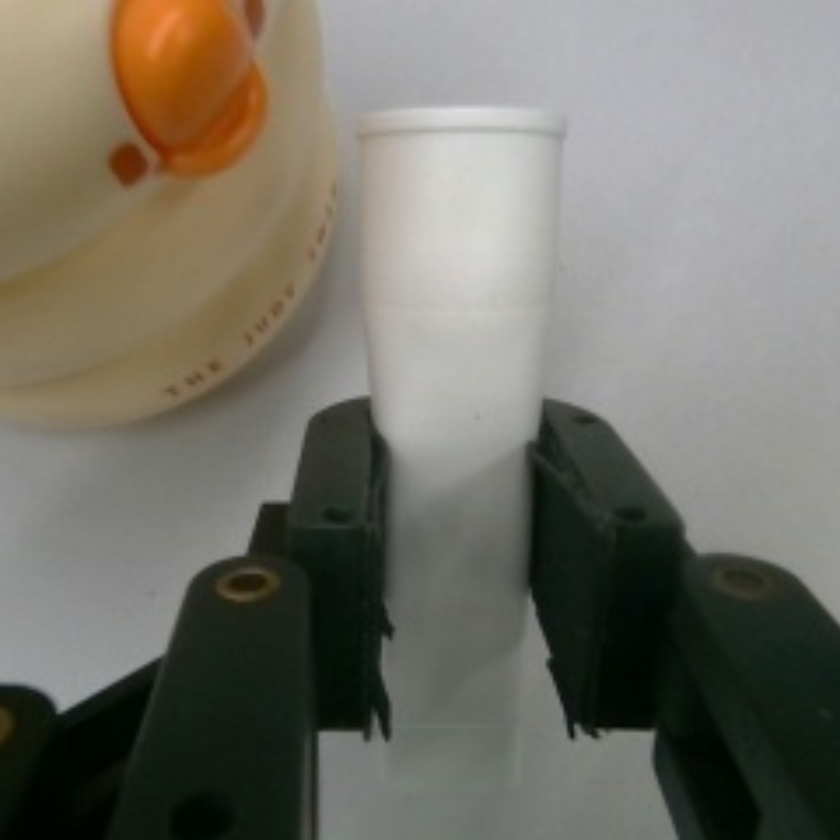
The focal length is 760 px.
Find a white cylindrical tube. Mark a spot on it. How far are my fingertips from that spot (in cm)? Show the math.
Where the fingertips would meet: pixel (444, 463), depth: about 11.2 cm
White cylindrical tube: pixel (460, 204), depth: about 7.9 cm
Forward = object depth - fingertip depth = 7.9 - 11.2 = -3.3 cm
Right of the fingertips: about -0.1 cm
Down from the fingertips: about -2.9 cm
Total distance = sqrt(forward^2 + right^2 + down^2) = sqrt((-3.3)^2 + (-0.1)^2 + (-2.9)^2) = 4.4 cm
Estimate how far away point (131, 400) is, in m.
0.138
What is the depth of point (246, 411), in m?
0.161
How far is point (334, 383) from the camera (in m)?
0.162
